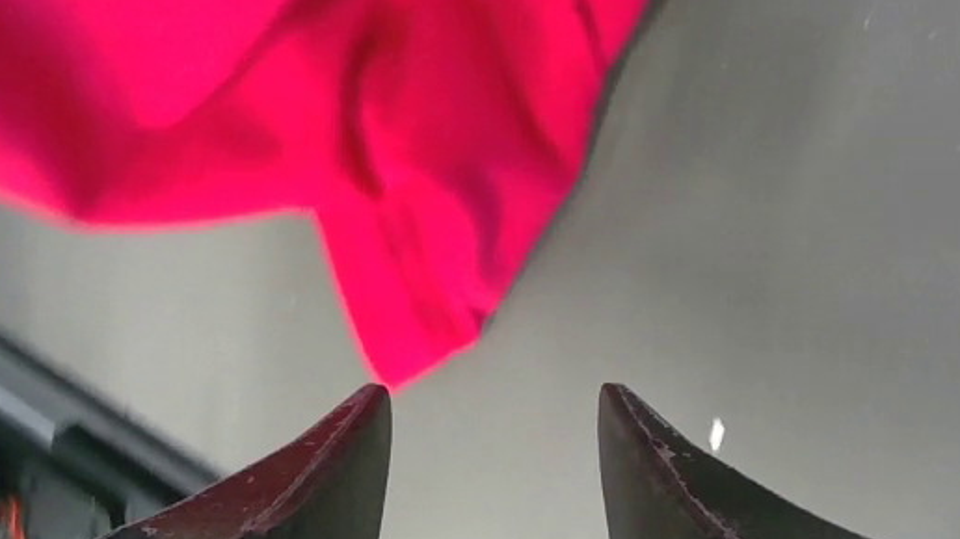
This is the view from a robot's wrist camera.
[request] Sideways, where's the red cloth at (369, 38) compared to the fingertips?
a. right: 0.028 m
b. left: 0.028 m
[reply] b
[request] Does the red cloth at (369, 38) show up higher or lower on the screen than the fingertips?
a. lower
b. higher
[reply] b
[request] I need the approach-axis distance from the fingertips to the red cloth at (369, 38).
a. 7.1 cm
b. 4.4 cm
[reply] a
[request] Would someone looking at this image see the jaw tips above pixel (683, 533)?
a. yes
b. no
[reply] a
